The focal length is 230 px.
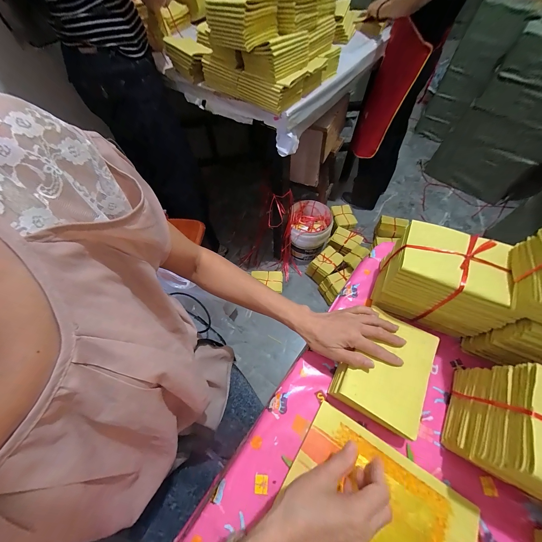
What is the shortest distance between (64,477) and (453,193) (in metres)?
2.069

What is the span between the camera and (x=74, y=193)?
18.3cm

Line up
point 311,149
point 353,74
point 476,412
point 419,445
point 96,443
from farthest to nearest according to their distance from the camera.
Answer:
point 311,149 → point 353,74 → point 419,445 → point 476,412 → point 96,443

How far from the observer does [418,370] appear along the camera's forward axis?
1.201 feet

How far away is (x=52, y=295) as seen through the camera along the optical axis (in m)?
0.162

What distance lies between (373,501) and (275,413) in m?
0.164

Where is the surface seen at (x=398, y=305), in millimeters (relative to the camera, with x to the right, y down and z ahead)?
(223, 61, 408)

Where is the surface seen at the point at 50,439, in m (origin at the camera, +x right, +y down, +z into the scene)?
(-0.156, 0.119, 0.165)

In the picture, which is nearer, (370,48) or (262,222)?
(370,48)

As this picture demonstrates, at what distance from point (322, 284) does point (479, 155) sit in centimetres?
123.2

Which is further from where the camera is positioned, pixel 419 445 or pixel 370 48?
pixel 370 48

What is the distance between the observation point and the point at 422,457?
337 millimetres

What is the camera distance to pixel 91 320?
0.598ft

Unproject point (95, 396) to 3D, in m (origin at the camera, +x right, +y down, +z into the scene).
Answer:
(-0.140, 0.100, 0.185)

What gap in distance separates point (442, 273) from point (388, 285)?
0.246 feet

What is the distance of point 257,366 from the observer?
1109 mm

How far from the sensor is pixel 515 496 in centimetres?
31.5

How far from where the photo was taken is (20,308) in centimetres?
14.0

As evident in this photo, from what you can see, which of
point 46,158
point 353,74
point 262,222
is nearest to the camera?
point 46,158

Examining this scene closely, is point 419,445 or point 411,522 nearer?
point 411,522

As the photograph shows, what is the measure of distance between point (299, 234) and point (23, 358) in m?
1.095

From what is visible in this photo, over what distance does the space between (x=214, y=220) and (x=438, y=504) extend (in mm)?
1422

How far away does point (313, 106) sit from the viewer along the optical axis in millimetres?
753
